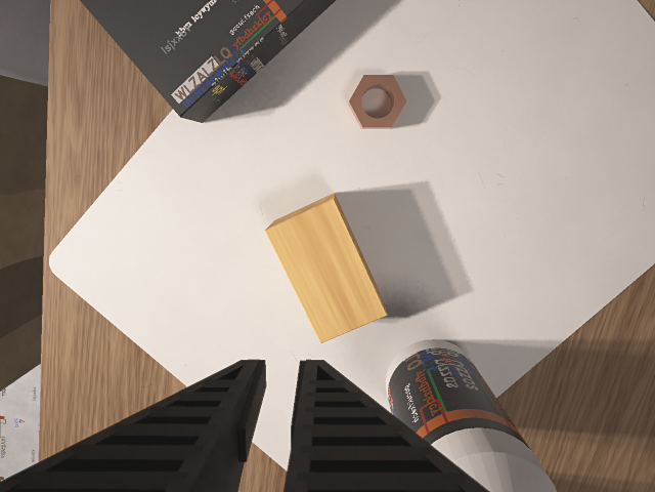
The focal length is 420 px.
### How far into the scene is point x=112, y=103, counting from the camera, in centimeters?
29.3 centimeters

### What's the distance from my viewpoint to the nut at x=389, y=89, in centimeters?
27.1 centimeters

### Say whether the block at x=326, y=269 sits closer to the lens than the bottle at x=462, y=417 does.
no

